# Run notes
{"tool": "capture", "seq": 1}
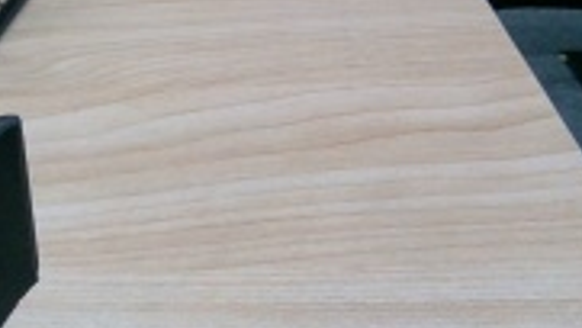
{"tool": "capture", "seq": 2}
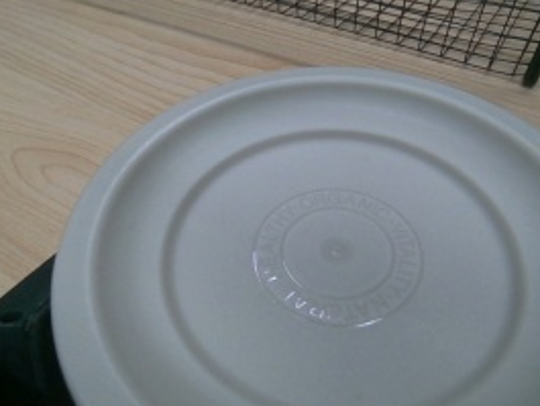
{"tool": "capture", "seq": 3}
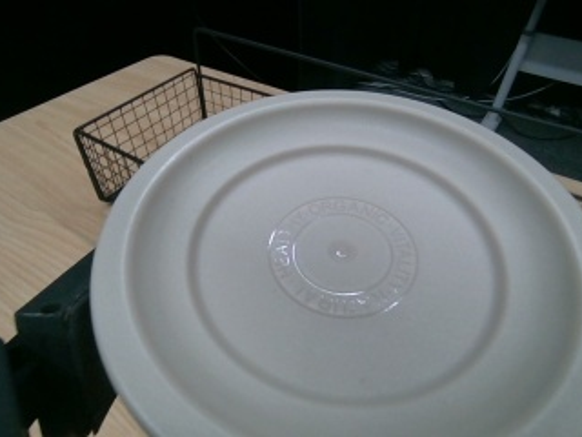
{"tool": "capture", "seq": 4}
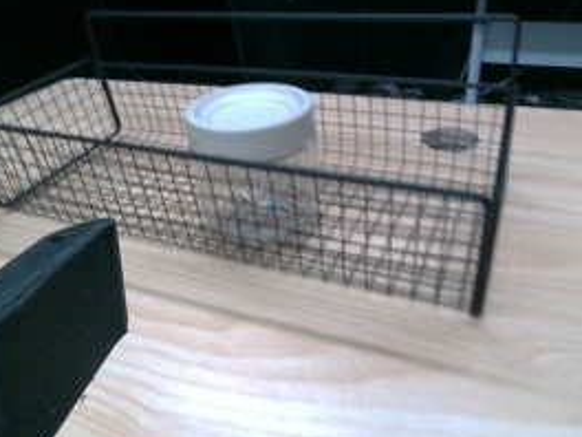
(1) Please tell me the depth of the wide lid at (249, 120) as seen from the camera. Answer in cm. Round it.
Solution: 29
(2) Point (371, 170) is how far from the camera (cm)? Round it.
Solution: 39
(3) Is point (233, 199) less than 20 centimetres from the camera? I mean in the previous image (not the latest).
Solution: Yes.
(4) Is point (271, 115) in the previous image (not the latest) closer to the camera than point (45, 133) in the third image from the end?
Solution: Yes.
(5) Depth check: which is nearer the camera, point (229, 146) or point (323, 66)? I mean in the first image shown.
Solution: point (229, 146)
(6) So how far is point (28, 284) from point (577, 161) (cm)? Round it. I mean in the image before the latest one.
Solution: 185
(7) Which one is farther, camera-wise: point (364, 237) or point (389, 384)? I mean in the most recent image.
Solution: point (364, 237)
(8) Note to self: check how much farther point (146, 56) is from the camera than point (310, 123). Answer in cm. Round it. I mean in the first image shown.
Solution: 4
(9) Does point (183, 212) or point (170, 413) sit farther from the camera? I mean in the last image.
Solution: point (183, 212)
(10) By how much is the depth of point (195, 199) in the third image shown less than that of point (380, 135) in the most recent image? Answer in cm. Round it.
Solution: 36
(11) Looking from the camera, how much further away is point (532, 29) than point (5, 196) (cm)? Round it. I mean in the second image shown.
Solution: 6
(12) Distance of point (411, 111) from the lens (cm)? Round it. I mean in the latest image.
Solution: 48
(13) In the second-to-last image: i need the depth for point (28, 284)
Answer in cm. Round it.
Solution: 30
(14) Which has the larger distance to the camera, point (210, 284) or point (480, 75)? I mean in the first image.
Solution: point (480, 75)
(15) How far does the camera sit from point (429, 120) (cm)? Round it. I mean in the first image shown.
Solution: 23
